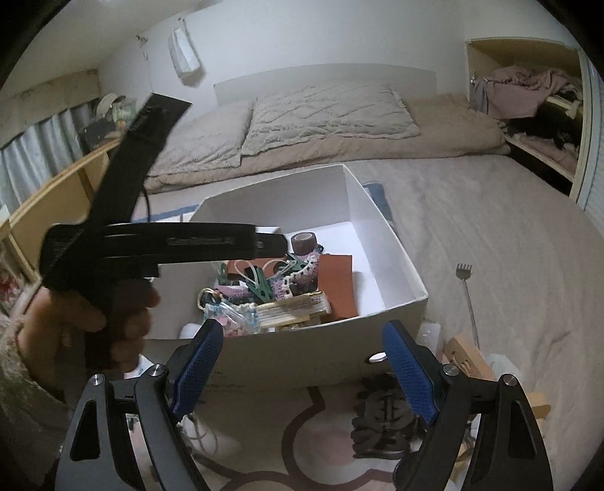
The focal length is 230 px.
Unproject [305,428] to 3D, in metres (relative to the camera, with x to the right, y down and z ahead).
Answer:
(0.002, 0.170, 0.190)

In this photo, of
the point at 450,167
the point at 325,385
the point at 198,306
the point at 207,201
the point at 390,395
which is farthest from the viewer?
the point at 450,167

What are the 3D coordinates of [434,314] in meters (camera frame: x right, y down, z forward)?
(0.179, 0.075, 0.280)

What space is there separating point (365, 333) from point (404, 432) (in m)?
0.106

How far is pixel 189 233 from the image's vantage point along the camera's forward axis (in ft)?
0.335

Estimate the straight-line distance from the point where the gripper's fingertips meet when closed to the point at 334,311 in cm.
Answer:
14.8

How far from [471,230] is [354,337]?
41.2cm

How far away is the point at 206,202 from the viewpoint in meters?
0.397

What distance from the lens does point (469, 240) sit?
0.374m

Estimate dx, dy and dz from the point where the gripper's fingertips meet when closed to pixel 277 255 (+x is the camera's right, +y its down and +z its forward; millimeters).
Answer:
(-22, -40, 53)

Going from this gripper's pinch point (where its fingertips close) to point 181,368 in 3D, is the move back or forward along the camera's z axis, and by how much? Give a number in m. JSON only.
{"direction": "back", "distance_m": 0.059}

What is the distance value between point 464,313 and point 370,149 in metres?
0.666

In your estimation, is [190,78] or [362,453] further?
[190,78]

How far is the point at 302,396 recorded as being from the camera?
0.722 feet

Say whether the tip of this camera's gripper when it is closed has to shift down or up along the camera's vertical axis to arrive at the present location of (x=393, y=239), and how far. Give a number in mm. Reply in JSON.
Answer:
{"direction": "up", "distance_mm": 55}

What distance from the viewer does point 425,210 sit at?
0.471m

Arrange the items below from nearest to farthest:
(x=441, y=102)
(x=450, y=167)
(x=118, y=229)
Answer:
(x=118, y=229) < (x=450, y=167) < (x=441, y=102)

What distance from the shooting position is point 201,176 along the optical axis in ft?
2.688

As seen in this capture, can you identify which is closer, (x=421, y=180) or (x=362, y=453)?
(x=362, y=453)

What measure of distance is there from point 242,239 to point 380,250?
0.177 m

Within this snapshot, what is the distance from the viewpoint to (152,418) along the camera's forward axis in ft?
0.150

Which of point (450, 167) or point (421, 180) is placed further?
point (450, 167)

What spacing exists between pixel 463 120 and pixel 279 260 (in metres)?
1.029

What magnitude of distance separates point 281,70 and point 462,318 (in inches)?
47.86

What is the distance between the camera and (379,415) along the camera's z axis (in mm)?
160

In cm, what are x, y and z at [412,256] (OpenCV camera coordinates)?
(18.4, -0.6, 36.9)

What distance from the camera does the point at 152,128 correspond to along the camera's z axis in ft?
0.316
